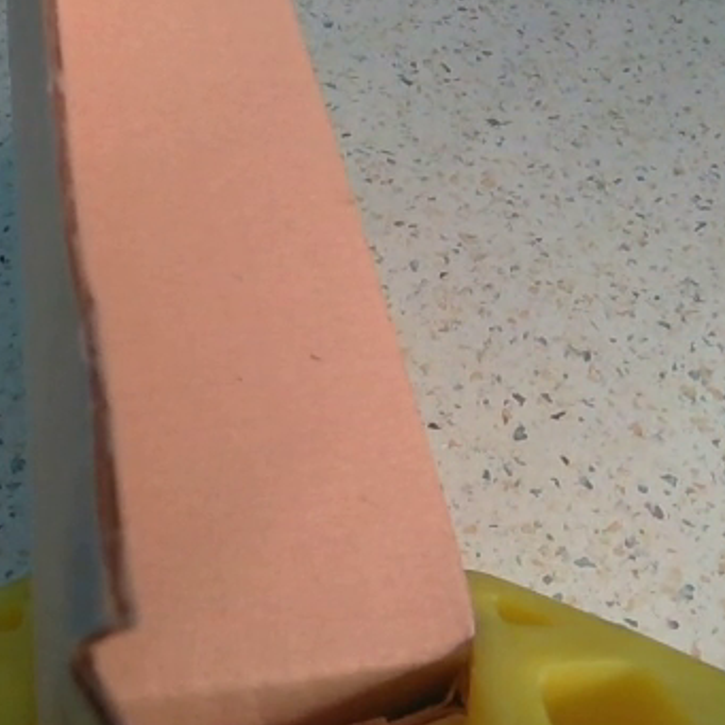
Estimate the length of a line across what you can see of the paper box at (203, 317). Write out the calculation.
Physical size: about 4.0 cm
Opposite edges: (27, 326), (386, 308)
Size in the image = sqrt((386 - 27)^2 + (326 - 308)^2) = 359 px
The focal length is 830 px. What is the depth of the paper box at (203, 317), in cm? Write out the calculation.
Depth = focal length * physical size / size in the image = 830 * 4.0 / 359 = 9.2 cm
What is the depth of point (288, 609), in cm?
7.1
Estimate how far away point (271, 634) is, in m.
0.069
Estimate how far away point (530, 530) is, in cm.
18.5
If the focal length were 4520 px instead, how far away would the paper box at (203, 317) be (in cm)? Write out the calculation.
Depth = focal length * physical size / size in the image = 4520 * 4.0 / 359 = 50.4 cm
